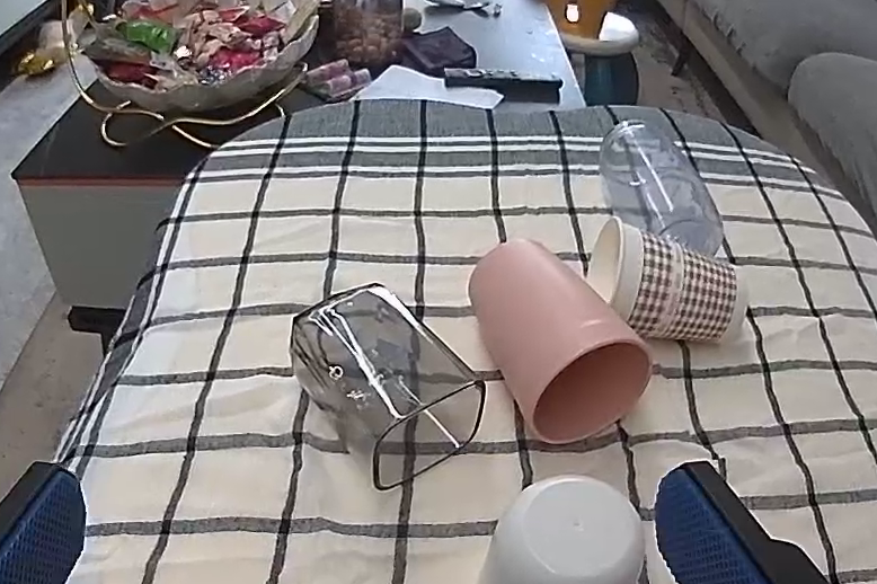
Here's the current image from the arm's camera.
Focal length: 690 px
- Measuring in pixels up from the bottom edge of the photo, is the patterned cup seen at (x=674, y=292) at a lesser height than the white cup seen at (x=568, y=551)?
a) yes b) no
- b
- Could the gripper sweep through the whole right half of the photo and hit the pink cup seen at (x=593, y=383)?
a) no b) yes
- b
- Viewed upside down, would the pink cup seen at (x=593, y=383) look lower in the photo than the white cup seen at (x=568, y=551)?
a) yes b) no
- a
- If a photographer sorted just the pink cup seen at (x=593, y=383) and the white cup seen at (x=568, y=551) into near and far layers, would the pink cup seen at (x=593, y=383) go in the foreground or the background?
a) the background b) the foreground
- a
